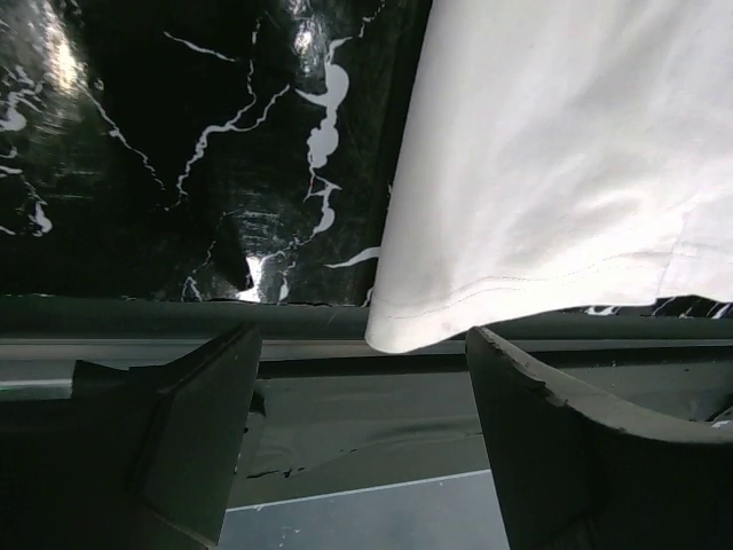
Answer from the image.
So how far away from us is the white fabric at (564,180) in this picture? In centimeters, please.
15.7 cm
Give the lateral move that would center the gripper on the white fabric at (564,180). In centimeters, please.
7.1 cm right
